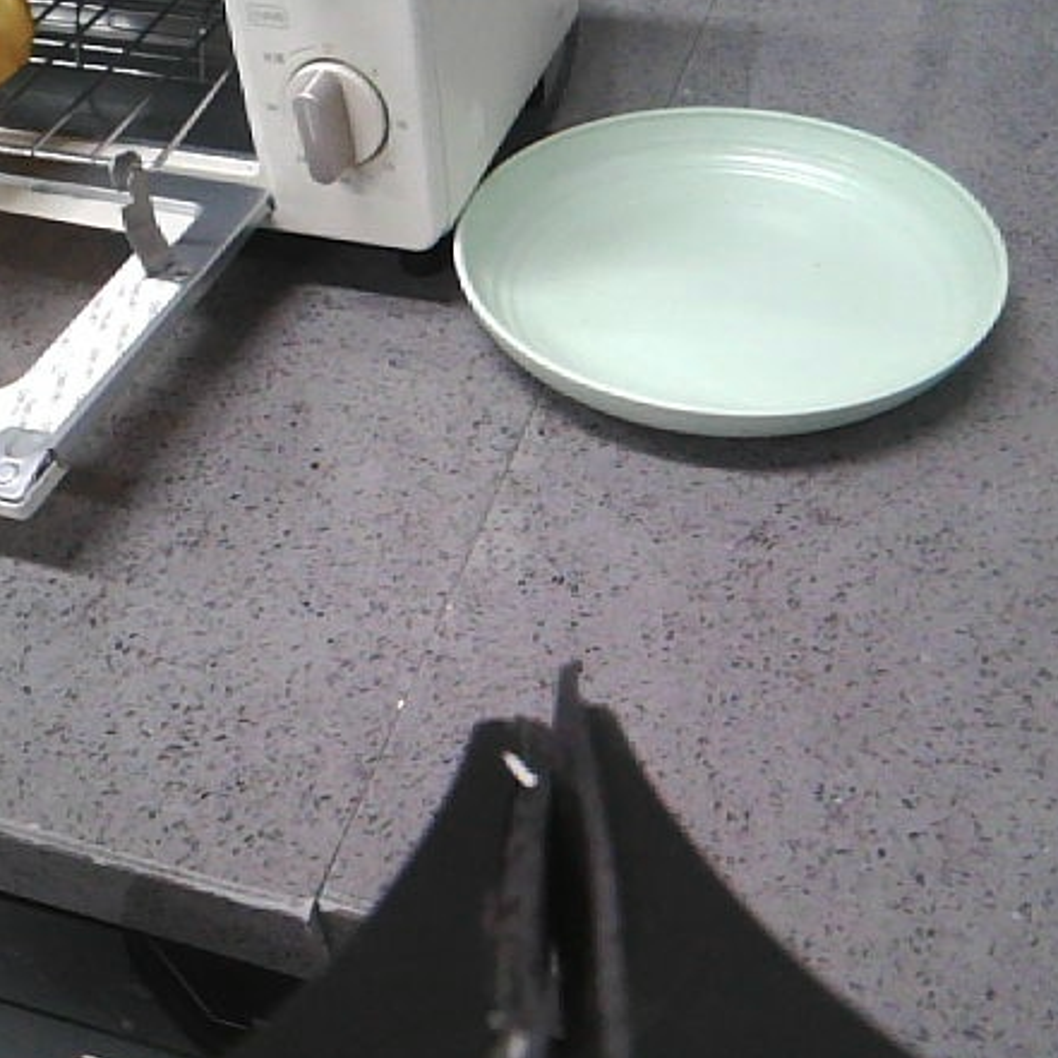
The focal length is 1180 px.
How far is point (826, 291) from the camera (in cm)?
44.3
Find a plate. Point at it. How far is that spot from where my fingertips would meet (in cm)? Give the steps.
Where the fingertips would meet: at (555, 807), depth ≈ 11.7 cm
Plate: at (694, 269), depth ≈ 45.6 cm
Forward = object depth − fingertip depth = 45.6 − 11.7 = 33.9 cm
Right of the fingertips ≈ 6.2 cm
Down from the fingertips ≈ -11.4 cm
Straight-line distance = √(forward² + right² + down²) = √(33.9² + 6.2² + (-11.4)²) = 36.3 cm
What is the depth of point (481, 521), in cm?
36.7
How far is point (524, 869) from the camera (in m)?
0.085
